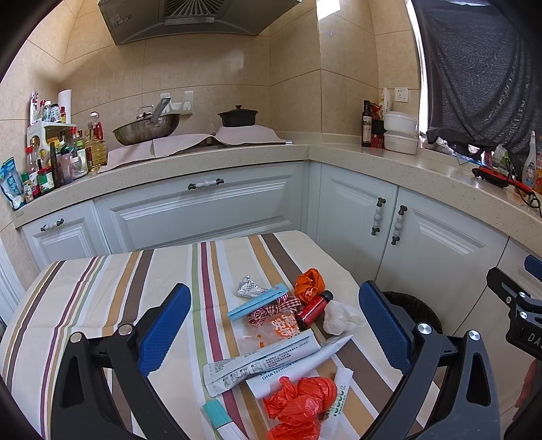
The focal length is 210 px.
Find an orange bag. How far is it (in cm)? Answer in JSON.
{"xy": [308, 281], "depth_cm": 28.8}
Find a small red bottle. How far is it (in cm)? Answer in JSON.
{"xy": [313, 310], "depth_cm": 25.3}
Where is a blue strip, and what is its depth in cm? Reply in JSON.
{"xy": [258, 301], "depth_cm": 25.5}
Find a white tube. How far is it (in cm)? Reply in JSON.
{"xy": [305, 365], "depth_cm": 17.8}
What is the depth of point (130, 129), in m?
0.593
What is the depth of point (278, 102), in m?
1.061
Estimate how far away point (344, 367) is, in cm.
19.1
